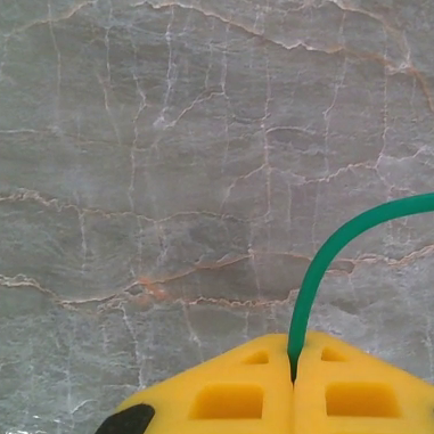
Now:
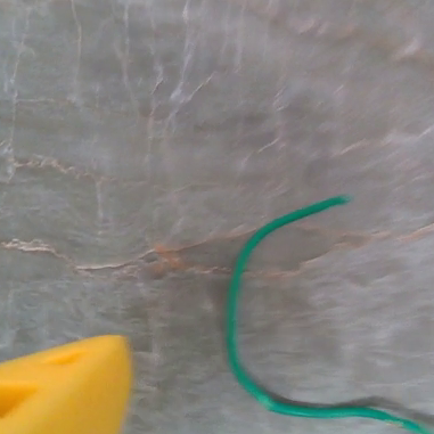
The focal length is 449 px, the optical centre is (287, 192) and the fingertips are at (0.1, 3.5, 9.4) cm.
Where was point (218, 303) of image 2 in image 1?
[205, 334]
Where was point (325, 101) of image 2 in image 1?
[313, 123]
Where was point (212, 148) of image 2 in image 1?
[197, 176]
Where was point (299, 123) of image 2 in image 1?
[286, 147]
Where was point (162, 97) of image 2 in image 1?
[145, 124]
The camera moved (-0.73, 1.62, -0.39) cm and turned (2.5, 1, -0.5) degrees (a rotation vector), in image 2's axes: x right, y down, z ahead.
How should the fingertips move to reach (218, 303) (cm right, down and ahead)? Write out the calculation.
Same point in image 1: (205, 334)
Lens distortion: small
Corrected for the turn = (205, 334) rotated by (-2.5, -1, 0.5) degrees = (194, 356)
Parallax in y = 356 - 303 = 53 px
Pixels from centre = 356 - 192 = 164 px
Depth = (focal length × move down - pixels from centre × move ahead) / parallax = (449 × 1.62 - 164 × (-0.39)) / 53 = (727.38 - (-63.96)) / 53 = 791.34 / 53 = 14.9 cm
Right of the camera = (x - centre x) × depth / focal length = (218 - 287) × 14.9 / 449 = -2.3 cm
Down from the camera = (y - centre y) × depth / focal length = (303 - 192) × 14.9 / 449 = 3.7 cm
From the fingertips = (right, down, depth) - fingertips = (-2.3, 3.7, 14.9) - (0.1, 3.5, 9.4) = (-2.4, 0.2, 5.5) cm
Is that point where the fingertips would close? no
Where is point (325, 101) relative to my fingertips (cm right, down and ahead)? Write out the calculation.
Same point in image 1: (313, 123)
Lens distortion: small
Corrected for the turn = (313, 123) rotated by (-2.5, -1, 0.5) degrees = (306, 143)
Parallax in y = 143 - 101 = 42 px
Pixels from centre = 143 - 192 = -49 px
Depth = (focal length × move down - pixels from centre × move ahead) / parallax = (449 × 1.62 - (-49) × (-0.39)) / 42 = (727.38 - 19.11) / 42 = 708.27 / 42 = 16.9 cm
Right of the camera = (x - centre x) × depth / focal length = (325 - 287) × 16.9 / 449 = 1.4 cm
Down from the camera = (y - centre y) × depth / focal length = (101 - 192) × 16.9 / 449 = -3.4 cm
From the fingertips = (right, down, depth) - fingertips = (1.4, -3.4, 16.9) - (0.1, 3.5, 9.4) = (1.3, -6.9, 7.5) cm
Is that point where the fingertips would close? no
